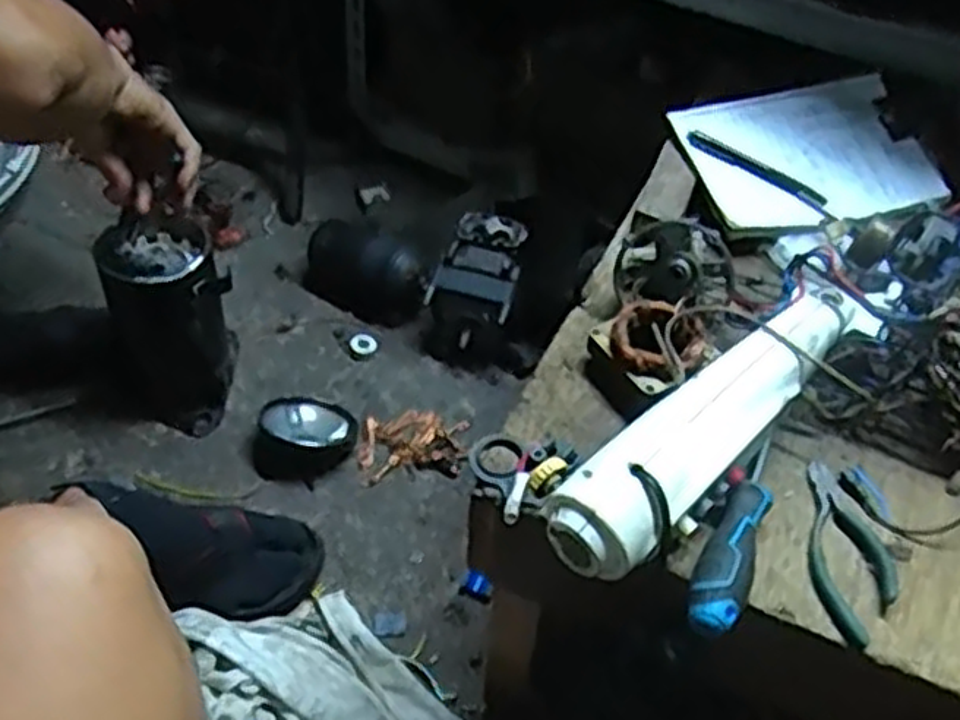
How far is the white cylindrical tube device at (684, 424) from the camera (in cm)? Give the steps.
Endpoints: (835, 292), (563, 563)
Actual size ≈ 25.8 cm
Apparent size = √((835 − 563)² + (563 − 292)²) = 384 px
Focal length ≈ 940 px
Distance = focal length × actual size ÷ apparent size = 940 × 25.8 ÷ 384 = 63.2 cm
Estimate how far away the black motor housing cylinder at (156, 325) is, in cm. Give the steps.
Endpoints: (144, 217), (205, 436)
Actual size ≈ 24.9 cm
Apparent size = √((205 − 144)² + (436 − 217)²) = 227 px
Distance = focal length × actual size ÷ apparent size = 940 × 24.9 ÷ 227 = 103.1 cm
